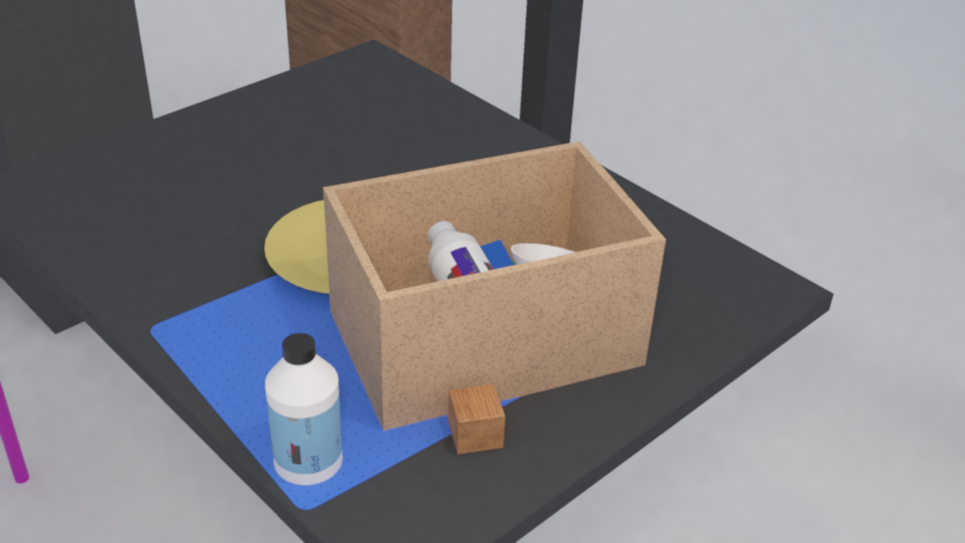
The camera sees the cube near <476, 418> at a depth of 1.11 meters.
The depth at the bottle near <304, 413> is 1.04 meters.
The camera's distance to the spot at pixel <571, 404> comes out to 1.20 meters.
